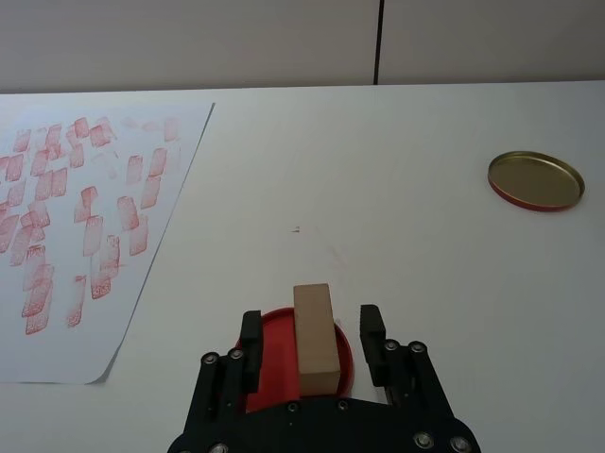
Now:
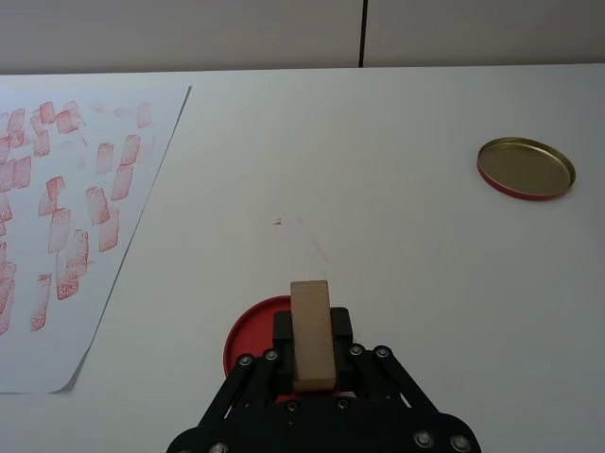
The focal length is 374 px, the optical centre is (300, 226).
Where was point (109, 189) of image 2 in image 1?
[138, 198]
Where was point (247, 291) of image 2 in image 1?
[267, 294]
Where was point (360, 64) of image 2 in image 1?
[375, 82]
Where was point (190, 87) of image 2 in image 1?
[213, 103]
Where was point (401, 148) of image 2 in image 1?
[414, 161]
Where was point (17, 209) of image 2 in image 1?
[54, 215]
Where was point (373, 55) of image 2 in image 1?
[388, 73]
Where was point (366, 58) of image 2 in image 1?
[380, 75]
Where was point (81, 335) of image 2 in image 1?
[113, 332]
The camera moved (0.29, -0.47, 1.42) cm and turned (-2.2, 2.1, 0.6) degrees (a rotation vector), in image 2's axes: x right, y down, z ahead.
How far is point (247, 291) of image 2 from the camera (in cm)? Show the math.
Match in image 1: (267, 294)
Lens distortion: small
Without the rotation = (267, 294) rotated by (2.2, -2.1, -0.6) degrees = (254, 280)
Disparity in y = 280 − 291 = -11 px
Pixels from centre = 280 − 226 = 54 px
Depth = (focal length × move down − pixels from centre × move ahead) / disparity = (374 × (-0.47) − 54 × 1.42) / (-11) = (-175.78 − 76.68) / (-11) = -252.46 / (-11) = 23.0 cm
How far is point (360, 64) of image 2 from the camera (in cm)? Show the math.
Match in image 1: (375, 82)
Lens distortion: small
Without the rotation = (375, 82) rotated by (2.2, -2.1, -0.6) degrees = (360, 66)
Disparity in y = 66 − 64 = 2 px, too small to triangulate
Depth ≈ 39.9 cm
